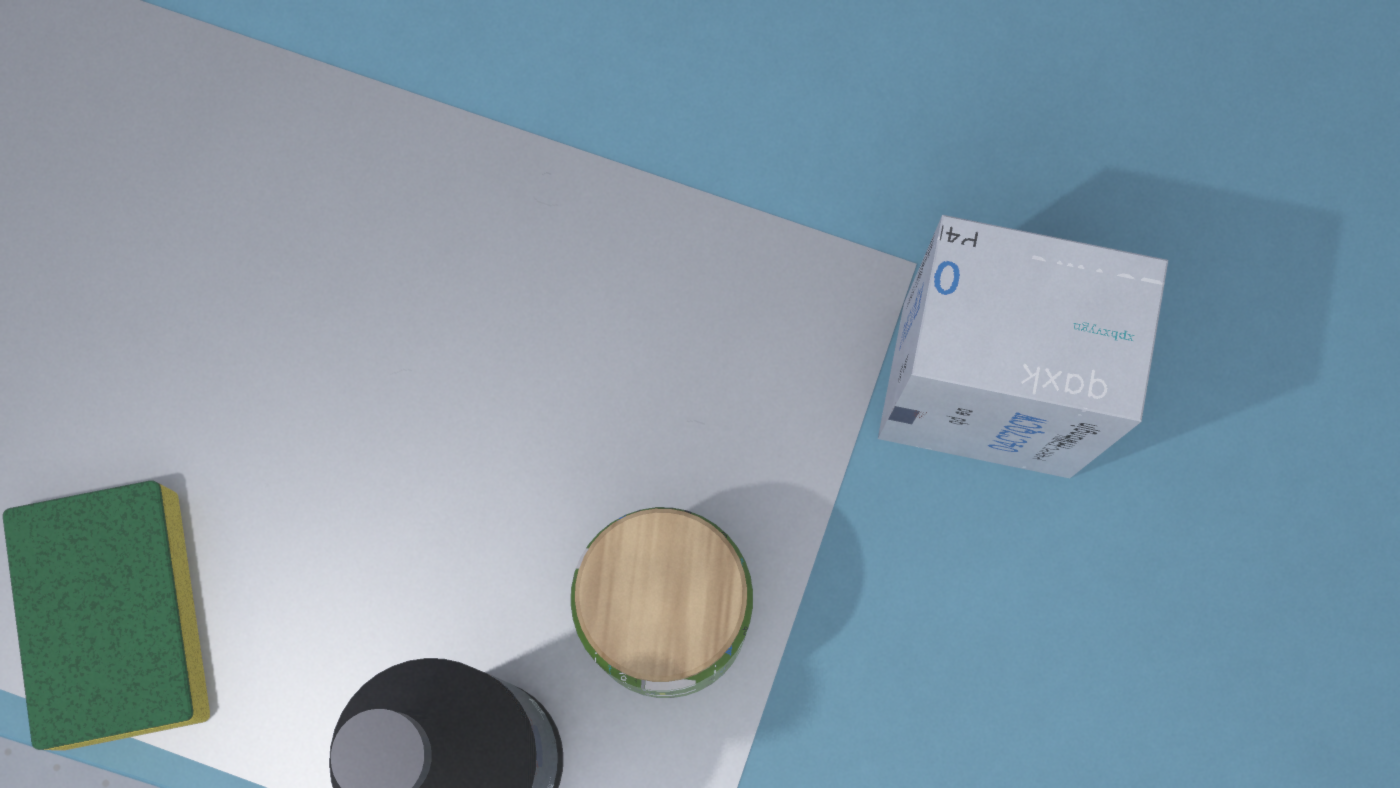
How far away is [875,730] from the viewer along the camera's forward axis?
90.3 cm

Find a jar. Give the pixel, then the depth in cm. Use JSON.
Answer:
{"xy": [662, 601], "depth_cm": 79.5}

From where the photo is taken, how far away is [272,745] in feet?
2.955

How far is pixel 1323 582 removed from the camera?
0.917 m

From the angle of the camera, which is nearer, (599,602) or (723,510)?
(599,602)

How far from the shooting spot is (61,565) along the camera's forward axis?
0.880 meters

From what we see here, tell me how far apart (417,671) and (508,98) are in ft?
1.189

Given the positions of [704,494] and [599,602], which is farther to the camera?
[704,494]

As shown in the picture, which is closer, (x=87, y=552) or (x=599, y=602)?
(x=599, y=602)

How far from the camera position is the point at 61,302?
3.095 feet

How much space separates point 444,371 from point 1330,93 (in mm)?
474

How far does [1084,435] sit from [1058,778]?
18.2 cm

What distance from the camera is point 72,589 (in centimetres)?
87.8

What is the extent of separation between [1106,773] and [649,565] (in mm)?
262

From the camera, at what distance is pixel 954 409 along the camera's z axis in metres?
0.827

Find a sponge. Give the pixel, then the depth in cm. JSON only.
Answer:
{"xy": [105, 616], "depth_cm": 87.6}

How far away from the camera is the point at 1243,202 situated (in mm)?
955

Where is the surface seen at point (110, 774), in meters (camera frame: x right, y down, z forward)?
(-0.495, 0.320, 1.582)

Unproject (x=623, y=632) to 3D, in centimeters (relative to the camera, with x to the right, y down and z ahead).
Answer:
(-3.2, 10.0, 79.3)
